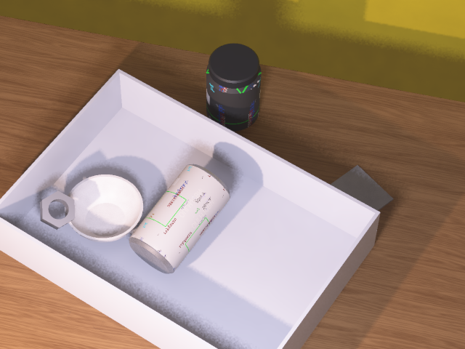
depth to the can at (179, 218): 5 feet
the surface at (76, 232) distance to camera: 6 feet
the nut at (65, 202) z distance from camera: 6 feet
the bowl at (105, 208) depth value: 6 feet
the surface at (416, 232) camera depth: 6 feet
